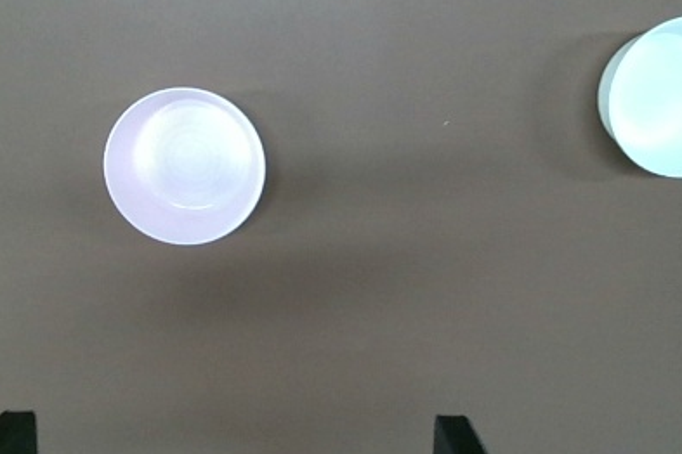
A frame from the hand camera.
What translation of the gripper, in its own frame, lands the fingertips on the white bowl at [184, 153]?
Left by 6.8 cm, up by 4.6 cm and forward by 38.1 cm

